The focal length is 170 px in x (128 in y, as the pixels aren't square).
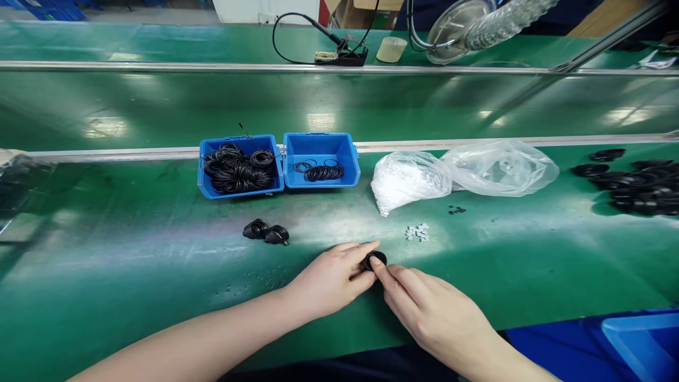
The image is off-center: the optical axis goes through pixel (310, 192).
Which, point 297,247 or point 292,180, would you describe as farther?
point 292,180

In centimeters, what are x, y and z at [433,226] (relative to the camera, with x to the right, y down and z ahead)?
(21.3, 7.9, 29.1)

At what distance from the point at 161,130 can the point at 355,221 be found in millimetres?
1860

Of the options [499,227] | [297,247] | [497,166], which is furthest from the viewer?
[497,166]

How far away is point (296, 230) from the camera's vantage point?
0.274 m

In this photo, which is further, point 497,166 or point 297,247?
point 497,166

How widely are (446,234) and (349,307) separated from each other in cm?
21.8

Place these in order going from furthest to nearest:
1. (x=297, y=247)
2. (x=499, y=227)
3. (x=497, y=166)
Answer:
(x=497, y=166) → (x=499, y=227) → (x=297, y=247)

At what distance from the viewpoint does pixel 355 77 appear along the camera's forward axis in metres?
0.585

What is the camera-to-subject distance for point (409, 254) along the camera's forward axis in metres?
0.264

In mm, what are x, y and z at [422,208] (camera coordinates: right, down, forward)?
(207, 39, 310)

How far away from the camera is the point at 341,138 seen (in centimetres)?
31.5

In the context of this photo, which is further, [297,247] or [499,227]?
[499,227]

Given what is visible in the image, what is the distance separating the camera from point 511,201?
1.105ft

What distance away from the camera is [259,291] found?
23.1 cm

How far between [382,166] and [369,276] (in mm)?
212

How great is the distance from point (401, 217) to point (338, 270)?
0.587 ft

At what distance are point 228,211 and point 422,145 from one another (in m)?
0.448

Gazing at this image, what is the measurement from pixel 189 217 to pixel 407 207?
380 millimetres

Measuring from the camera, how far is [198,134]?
1.353 metres

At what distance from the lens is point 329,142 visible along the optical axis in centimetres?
32.1

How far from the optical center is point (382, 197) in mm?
289

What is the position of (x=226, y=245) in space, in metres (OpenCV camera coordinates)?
(-0.128, 0.108, 0.259)
